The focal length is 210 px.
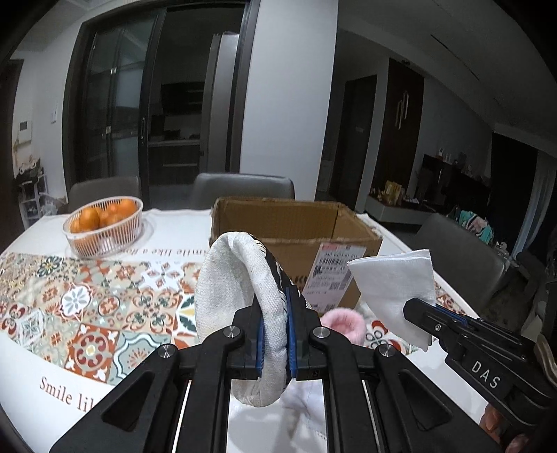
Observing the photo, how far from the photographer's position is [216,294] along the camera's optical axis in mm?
129

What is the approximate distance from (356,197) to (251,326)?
10.226ft

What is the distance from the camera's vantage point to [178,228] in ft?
1.827

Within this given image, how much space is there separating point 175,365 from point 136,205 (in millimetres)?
602

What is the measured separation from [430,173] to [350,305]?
9.481 feet

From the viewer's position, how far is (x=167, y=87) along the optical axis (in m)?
2.510

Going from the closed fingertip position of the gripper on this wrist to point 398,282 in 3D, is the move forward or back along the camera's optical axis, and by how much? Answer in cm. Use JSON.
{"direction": "forward", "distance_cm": 2.2}

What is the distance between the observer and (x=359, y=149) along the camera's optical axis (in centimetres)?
276.2

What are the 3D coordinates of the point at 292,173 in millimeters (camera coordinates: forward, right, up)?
(1514, 124, 467)

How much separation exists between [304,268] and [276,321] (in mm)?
184

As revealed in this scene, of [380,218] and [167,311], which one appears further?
[380,218]

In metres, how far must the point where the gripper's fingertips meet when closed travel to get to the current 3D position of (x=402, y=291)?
0.108

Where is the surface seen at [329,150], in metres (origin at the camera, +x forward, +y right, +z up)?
(3.487, 0.951, 1.530)

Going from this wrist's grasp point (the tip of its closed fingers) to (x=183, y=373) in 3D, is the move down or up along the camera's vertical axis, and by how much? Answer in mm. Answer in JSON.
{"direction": "down", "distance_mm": 17}

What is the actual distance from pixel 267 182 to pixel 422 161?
2.861 metres

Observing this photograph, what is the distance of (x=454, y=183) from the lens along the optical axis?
2513mm

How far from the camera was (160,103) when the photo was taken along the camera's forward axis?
103.54 inches

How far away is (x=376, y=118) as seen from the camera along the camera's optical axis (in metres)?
2.270

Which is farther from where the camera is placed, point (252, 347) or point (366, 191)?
point (366, 191)

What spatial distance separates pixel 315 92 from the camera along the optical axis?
1.243 m

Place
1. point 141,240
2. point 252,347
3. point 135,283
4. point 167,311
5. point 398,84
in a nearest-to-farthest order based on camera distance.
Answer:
point 252,347
point 167,311
point 135,283
point 141,240
point 398,84

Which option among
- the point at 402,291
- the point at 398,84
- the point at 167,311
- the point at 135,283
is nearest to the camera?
the point at 402,291

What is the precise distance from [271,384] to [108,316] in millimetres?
336

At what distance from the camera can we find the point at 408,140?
225.0 cm

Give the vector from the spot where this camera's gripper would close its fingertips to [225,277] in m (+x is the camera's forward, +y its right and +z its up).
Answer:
(0.001, -0.031, 0.009)

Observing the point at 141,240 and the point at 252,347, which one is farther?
the point at 141,240

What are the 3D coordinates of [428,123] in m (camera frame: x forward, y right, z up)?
(2.158, 2.177, 1.626)
